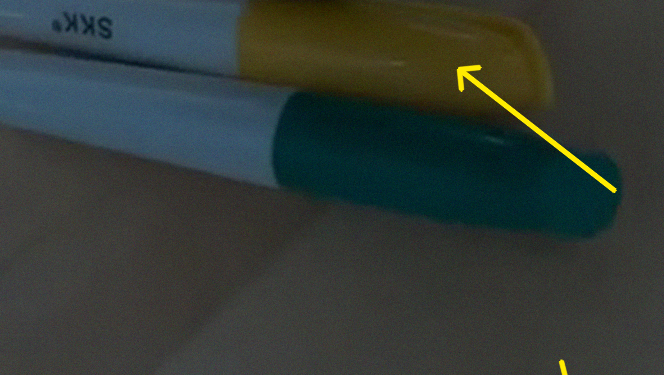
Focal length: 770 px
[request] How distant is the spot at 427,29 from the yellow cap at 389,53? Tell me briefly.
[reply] approx 5 mm
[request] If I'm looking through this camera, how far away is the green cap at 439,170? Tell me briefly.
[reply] 83 mm.
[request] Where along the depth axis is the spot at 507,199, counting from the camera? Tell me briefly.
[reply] Roughly 81 mm from the viewpoint.
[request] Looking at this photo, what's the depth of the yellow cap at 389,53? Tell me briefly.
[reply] 90 mm from the camera.
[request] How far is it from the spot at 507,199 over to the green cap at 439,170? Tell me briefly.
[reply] Close to 8 mm.
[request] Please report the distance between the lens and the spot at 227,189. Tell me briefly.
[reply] 99 mm, roughly.
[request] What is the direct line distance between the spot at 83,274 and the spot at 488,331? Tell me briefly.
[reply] Just about 51 mm.
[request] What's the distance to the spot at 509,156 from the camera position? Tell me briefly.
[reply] Maybe 81 mm.
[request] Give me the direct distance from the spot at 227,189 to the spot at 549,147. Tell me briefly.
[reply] Roughly 41 mm in a straight line.
